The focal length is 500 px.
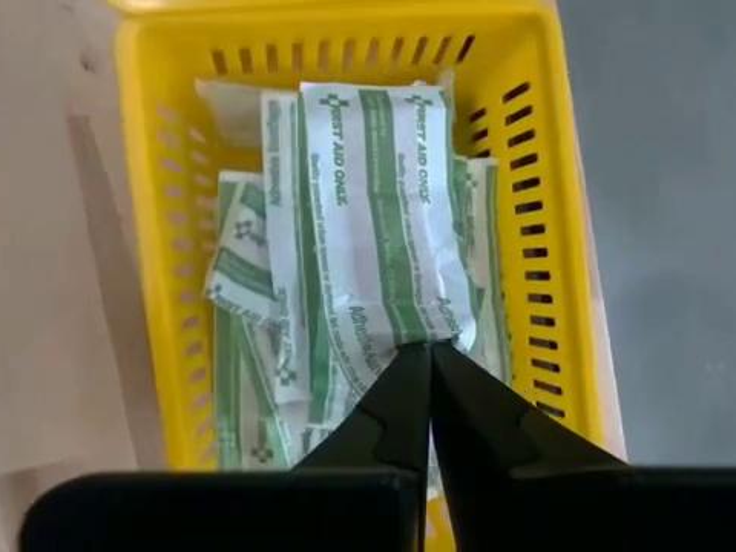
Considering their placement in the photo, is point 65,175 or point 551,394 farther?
point 65,175

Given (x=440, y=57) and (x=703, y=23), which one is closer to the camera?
(x=440, y=57)

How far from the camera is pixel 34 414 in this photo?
166mm

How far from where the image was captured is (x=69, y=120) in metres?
0.166

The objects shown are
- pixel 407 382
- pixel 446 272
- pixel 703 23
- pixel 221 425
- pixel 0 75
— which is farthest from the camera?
pixel 703 23

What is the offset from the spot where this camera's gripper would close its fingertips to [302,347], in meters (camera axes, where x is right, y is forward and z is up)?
(-0.032, 0.026, -0.001)

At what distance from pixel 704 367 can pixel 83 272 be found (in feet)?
4.262

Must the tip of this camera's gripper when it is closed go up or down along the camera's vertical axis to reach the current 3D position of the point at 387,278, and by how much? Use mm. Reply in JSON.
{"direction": "up", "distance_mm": 18}

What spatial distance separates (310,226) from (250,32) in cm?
5.0

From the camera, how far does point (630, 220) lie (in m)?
1.085

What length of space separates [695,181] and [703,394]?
492 mm

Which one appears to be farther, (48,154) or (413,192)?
(48,154)

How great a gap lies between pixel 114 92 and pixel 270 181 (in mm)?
75

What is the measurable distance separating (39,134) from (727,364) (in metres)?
1.364

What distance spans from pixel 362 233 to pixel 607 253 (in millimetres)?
1108

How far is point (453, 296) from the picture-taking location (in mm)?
107

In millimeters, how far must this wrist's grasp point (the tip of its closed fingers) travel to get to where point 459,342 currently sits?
7

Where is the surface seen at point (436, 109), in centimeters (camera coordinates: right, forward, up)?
(1.6, 11.3, 3.8)

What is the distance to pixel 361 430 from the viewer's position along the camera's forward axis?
6.7 cm

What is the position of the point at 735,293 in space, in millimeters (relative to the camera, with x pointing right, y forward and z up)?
(861, 1119, -42)

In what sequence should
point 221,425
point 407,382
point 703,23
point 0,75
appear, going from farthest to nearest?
point 703,23, point 0,75, point 221,425, point 407,382

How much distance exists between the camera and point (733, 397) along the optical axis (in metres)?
1.118

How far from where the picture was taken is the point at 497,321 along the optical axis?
0.485 feet

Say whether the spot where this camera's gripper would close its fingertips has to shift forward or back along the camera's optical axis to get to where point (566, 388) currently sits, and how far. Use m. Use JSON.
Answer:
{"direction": "forward", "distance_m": 0.030}

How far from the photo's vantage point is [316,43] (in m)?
0.131

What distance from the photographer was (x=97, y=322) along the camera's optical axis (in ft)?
0.553

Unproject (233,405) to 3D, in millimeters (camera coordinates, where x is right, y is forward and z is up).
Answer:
(-36, 135, -35)
